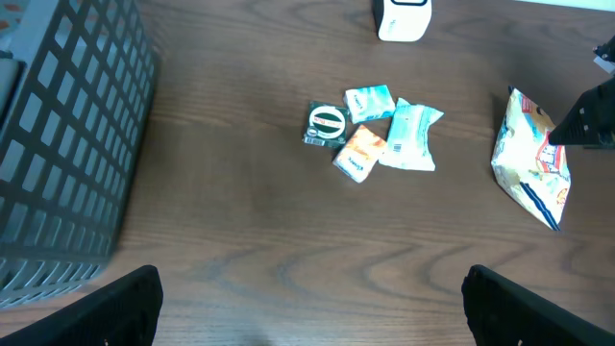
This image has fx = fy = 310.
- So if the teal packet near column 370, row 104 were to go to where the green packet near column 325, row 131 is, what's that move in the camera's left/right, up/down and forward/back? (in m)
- 0.073m left; 0.045m down; 0.020m back
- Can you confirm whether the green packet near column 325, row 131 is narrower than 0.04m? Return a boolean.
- false
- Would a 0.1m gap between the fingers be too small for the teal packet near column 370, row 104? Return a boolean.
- false
